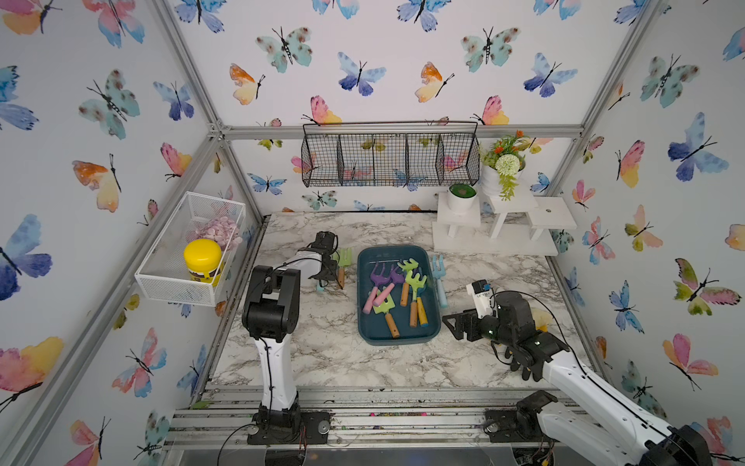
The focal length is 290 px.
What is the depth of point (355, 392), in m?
0.84
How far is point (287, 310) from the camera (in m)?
0.56
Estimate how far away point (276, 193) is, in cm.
118.7
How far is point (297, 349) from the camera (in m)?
0.89
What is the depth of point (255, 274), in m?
0.57
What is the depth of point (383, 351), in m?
0.88
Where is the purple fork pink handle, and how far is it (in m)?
(377, 280), 1.034 m
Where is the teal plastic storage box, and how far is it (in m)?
(375, 329), 0.916 m
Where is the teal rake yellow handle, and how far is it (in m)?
(423, 319), 0.928 m
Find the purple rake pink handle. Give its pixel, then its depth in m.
(396, 277), 1.039 m
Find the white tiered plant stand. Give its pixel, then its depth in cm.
(498, 226), 109.3 cm
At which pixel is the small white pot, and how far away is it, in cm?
(461, 196), 97.4 cm
